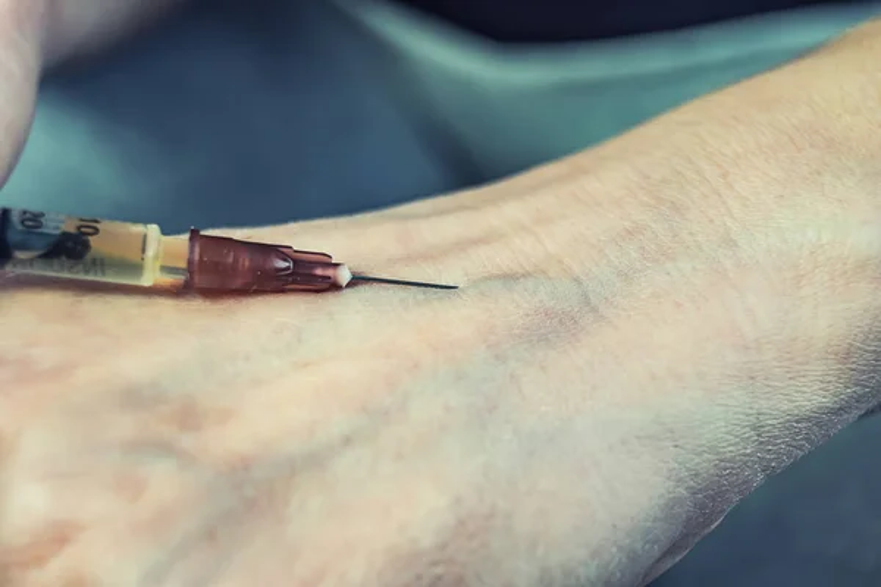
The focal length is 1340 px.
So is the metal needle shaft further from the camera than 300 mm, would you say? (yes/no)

no

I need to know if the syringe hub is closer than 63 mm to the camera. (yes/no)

no

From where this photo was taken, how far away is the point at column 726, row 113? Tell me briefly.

Roughly 180 mm.

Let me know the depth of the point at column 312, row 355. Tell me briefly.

It's roughly 152 mm from the lens.

